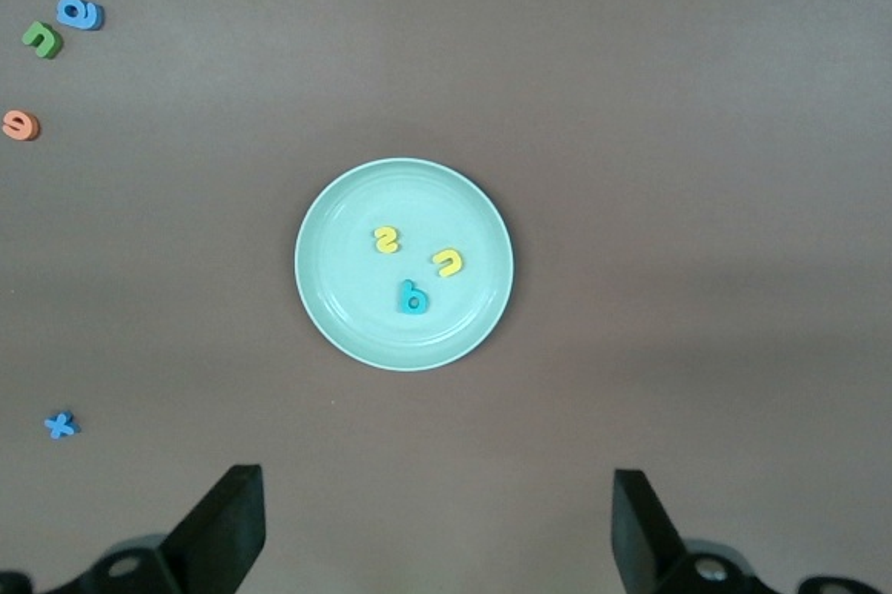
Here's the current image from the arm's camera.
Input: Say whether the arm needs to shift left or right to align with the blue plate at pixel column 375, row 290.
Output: left
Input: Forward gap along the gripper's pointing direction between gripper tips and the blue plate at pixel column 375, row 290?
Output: about 0.401 m
